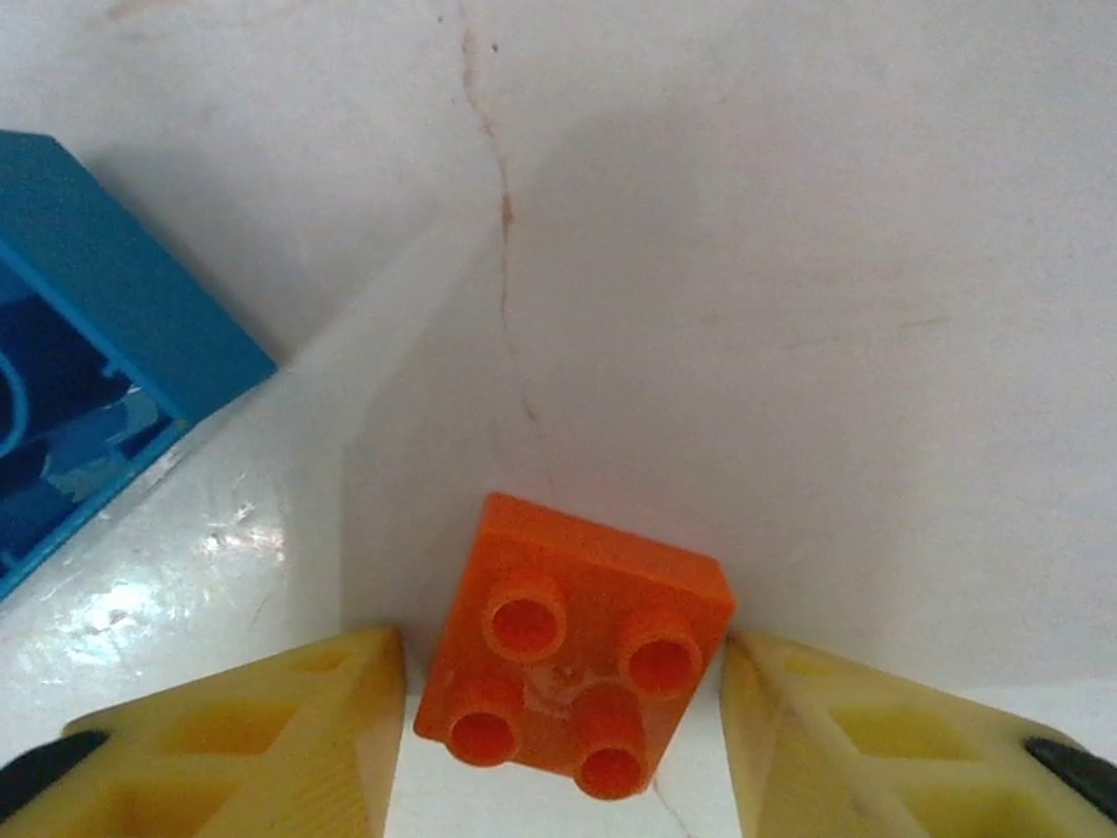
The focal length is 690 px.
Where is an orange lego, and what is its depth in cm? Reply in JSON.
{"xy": [583, 632], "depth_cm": 8.0}
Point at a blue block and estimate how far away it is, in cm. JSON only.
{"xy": [123, 353], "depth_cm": 5.5}
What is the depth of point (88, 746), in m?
0.06
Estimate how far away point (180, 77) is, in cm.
7.0
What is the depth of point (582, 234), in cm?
7.5
